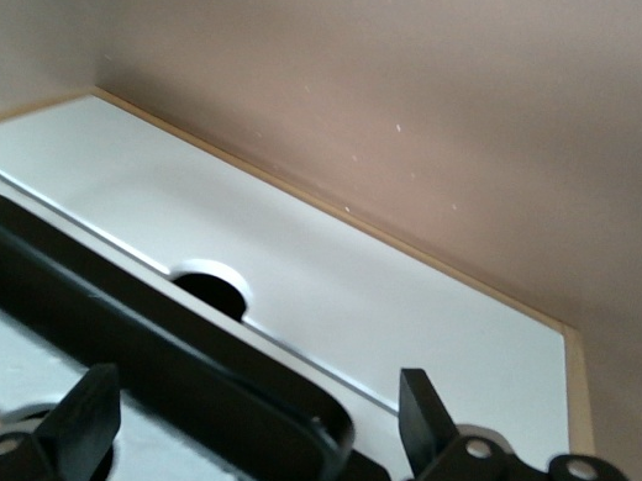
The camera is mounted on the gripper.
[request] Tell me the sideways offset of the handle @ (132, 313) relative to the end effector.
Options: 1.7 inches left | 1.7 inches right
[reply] 1.7 inches left
